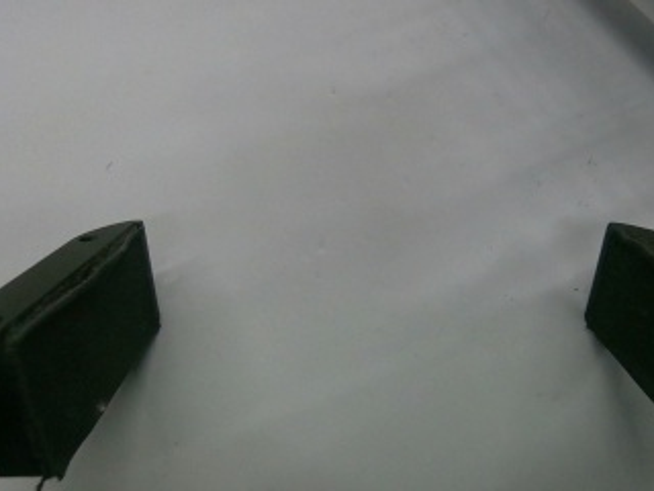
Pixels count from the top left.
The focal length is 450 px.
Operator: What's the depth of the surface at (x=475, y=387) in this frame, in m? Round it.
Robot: 0.12 m
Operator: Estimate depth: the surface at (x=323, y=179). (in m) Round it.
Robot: 0.15 m
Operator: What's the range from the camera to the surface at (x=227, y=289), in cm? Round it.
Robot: 14 cm
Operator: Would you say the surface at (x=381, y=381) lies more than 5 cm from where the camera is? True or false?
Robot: True
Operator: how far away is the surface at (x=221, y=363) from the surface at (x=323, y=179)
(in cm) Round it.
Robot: 7 cm
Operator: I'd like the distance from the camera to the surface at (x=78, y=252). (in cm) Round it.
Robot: 8 cm
